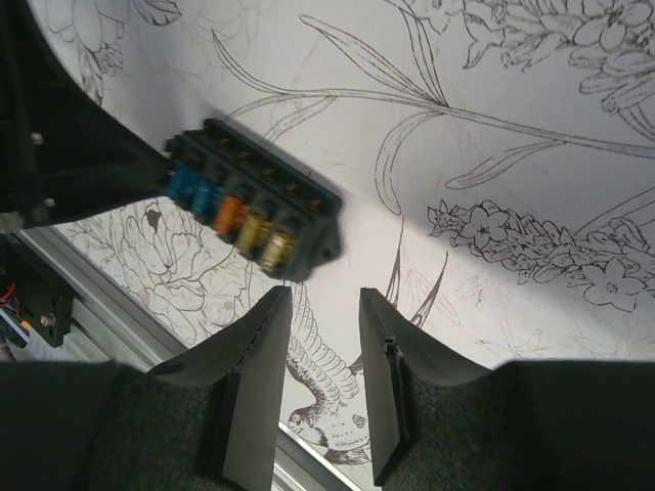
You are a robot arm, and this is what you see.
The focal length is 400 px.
What's the range from the camera to point (x=607, y=20)? In centimeters, please. 13.6 cm
What's the distance from my viewpoint to point (x=558, y=241)? In centimeters, please. 15.9 cm
Looking at this photo, what's the depth of point (x=89, y=315)? In centimeters, please. 34.4 cm
Which sits further from the lens, point (x=50, y=396) or point (x=166, y=49)? point (x=166, y=49)
Which is nearer in depth, point (x=631, y=162) or point (x=424, y=362)? point (x=424, y=362)
